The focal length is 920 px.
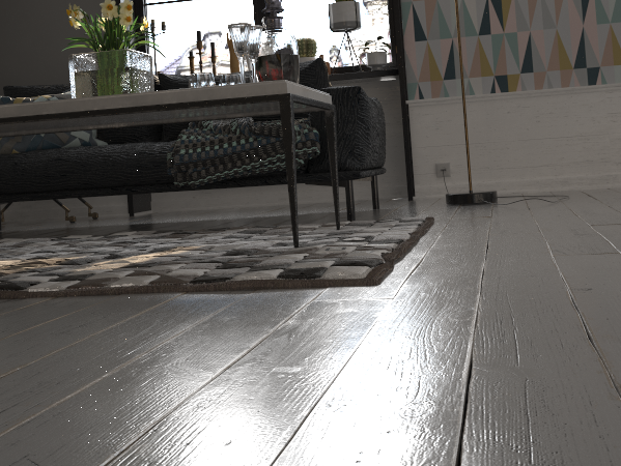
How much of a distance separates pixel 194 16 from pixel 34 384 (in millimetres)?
37801

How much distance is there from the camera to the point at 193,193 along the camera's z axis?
6.10 m

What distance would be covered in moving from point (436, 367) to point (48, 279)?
1386 millimetres

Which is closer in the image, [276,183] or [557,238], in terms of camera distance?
[557,238]

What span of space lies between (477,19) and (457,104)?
1.70ft

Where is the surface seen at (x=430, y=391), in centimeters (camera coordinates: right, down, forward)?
(13, 17, 104)

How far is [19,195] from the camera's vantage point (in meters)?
4.20

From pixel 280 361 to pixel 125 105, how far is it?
1664 millimetres

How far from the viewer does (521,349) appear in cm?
123

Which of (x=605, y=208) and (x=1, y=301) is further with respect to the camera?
(x=605, y=208)

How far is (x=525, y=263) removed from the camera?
2111 mm

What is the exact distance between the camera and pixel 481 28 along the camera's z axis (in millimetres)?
5353

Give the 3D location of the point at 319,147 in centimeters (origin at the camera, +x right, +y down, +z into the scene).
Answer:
(4, -36, 389)

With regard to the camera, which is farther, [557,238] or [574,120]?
[574,120]

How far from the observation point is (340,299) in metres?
1.77

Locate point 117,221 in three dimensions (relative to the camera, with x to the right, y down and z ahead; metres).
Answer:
(-1.12, -0.07, 5.36)

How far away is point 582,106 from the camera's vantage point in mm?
5276

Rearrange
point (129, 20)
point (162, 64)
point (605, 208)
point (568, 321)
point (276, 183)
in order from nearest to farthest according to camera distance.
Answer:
point (568, 321) → point (129, 20) → point (605, 208) → point (276, 183) → point (162, 64)

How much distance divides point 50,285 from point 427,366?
1259mm

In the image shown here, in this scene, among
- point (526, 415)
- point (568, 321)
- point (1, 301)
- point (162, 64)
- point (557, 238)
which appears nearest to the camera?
point (526, 415)

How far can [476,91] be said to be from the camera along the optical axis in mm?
5394

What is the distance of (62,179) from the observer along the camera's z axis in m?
4.12

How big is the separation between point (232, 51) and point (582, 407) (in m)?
5.02
